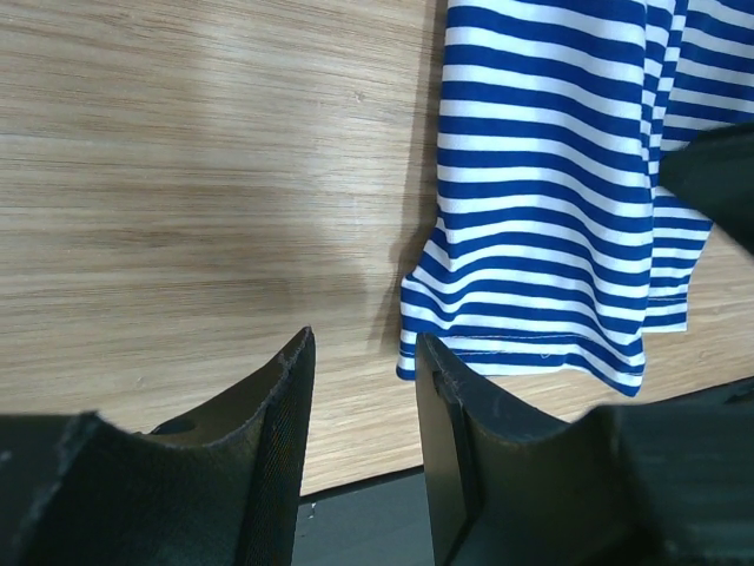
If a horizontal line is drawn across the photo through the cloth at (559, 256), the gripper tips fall below it.
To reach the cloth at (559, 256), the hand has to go right.
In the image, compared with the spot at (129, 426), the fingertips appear higher.
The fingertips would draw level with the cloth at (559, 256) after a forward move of 33 mm.
